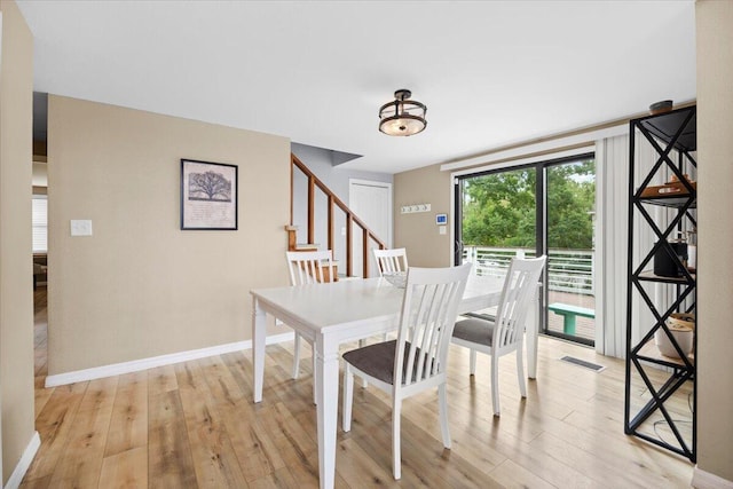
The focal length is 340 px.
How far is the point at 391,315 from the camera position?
1.63 meters

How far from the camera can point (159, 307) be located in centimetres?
288

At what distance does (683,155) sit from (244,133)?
365cm

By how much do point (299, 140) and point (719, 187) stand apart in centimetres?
323

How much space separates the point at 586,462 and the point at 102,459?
2.40 m

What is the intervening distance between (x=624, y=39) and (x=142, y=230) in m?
3.51

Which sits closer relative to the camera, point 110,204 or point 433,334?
point 433,334

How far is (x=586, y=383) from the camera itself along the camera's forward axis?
2.52 meters

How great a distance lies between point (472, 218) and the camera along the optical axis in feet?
14.5

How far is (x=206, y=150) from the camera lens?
3.09m

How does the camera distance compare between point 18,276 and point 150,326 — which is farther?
point 150,326

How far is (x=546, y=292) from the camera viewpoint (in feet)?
12.0

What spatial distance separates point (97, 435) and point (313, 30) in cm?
249

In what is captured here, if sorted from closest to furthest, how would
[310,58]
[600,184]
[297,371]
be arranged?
[310,58], [297,371], [600,184]

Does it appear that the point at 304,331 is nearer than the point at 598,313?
Yes

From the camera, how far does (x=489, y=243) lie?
13.9 feet

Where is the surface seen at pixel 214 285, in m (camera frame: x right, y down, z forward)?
(-1.41, 0.38, 3.14)

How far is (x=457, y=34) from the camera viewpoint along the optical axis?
1752 mm

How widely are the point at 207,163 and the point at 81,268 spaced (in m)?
1.28

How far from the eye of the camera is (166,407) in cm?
220

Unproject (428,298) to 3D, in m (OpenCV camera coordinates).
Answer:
(0.30, 0.26, 1.65)

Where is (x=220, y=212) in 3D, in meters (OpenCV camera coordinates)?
(-1.36, -0.30, 3.15)

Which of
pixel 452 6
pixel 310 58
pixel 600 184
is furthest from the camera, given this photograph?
pixel 600 184
